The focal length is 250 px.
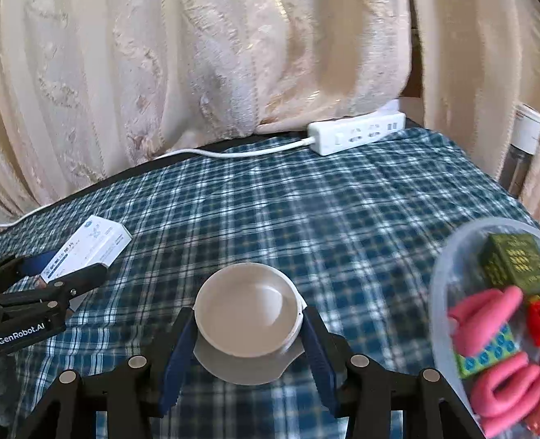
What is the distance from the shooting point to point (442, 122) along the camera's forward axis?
41.9 centimetres

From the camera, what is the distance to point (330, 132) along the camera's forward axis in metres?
0.334

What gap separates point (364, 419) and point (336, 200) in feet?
0.784

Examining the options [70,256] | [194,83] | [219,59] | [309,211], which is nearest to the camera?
[70,256]

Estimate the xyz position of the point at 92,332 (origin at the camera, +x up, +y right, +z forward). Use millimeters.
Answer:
(-100, -162, 171)

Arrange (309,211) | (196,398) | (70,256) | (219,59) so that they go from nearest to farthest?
(196,398)
(70,256)
(309,211)
(219,59)

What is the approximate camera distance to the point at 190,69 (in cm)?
28.9

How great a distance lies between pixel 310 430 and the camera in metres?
0.106

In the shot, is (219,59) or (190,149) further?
(190,149)

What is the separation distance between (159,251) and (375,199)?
0.237 m

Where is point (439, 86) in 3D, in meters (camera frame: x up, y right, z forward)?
(0.284, 0.350, 0.379)

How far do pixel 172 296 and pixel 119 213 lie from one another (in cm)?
20.0

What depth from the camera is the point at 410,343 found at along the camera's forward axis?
0.137 metres

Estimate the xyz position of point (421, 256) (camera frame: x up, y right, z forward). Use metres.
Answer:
(-0.028, 0.133, 0.190)

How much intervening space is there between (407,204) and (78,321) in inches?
14.39

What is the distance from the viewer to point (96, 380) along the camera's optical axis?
0.054 m

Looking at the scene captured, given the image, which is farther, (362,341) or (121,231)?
(121,231)

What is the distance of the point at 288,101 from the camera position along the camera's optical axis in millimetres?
390

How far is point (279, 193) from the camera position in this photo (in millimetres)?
290

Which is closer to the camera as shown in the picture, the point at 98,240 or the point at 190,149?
the point at 98,240

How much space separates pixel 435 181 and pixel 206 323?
31.4cm

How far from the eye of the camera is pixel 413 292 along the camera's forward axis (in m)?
0.166

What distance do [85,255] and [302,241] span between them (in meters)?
0.190
